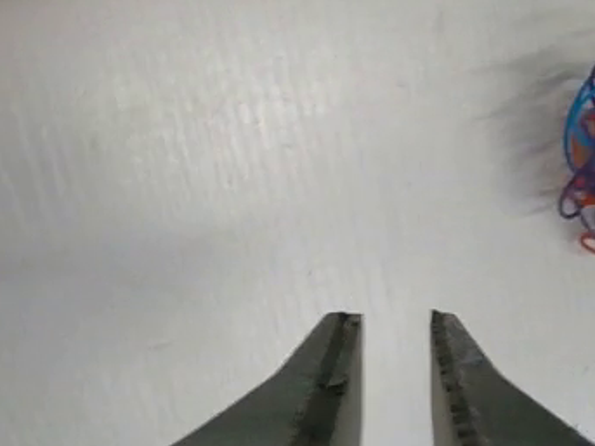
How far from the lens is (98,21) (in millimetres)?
224

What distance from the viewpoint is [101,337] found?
237mm

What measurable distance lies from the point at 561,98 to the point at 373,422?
0.462 feet

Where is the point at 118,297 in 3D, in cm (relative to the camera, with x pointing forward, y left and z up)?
(23.6, 5.4, -2.3)

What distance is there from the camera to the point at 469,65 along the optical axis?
261 millimetres

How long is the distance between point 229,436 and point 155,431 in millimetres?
171

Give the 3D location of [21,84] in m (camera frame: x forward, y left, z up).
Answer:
(0.220, 0.076, 0.039)

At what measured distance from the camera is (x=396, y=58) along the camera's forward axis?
0.830 ft

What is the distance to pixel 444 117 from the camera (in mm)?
261

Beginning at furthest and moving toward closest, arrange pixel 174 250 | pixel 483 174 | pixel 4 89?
pixel 483 174 > pixel 174 250 > pixel 4 89

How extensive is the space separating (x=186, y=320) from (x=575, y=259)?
15.3cm

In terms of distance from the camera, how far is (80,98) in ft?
0.739

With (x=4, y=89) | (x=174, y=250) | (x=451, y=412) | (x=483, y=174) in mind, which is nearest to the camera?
(x=451, y=412)

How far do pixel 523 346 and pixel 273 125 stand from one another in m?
0.132

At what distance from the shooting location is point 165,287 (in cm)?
24.0

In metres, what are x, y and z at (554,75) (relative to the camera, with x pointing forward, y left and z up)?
(0.273, -0.096, 0.056)

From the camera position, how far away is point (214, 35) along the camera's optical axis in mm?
234

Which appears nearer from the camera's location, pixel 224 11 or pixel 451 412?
pixel 451 412

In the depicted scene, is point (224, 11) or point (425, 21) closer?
point (224, 11)

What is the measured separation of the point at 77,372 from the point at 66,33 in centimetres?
9.9

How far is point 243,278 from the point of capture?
247mm

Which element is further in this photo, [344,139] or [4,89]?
[344,139]
